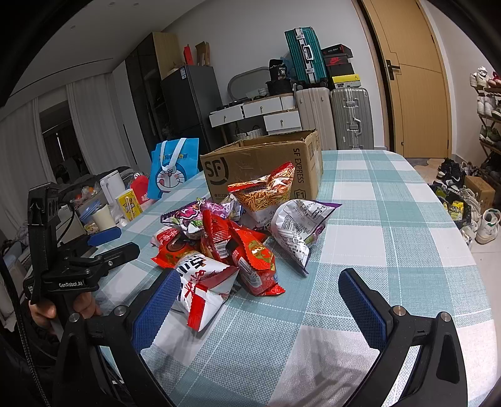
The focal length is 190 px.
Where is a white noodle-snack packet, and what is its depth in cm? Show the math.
Location: (298, 222)
Edge pixels: (273, 215), (318, 236)
Span in the image = √((318 - 273)² + (236 - 215)²) = 50 px
Physical span ≈ 5.8 cm
Distance = focal length · physical span / span in the image = 190 · 5.8 / 50 = 22.0 cm
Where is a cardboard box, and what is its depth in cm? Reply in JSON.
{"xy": [244, 160], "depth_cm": 32.7}
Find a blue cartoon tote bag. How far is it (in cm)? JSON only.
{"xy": [174, 158], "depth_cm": 75.5}
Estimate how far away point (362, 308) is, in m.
0.076
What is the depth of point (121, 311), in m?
0.061
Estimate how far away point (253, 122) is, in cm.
212.1
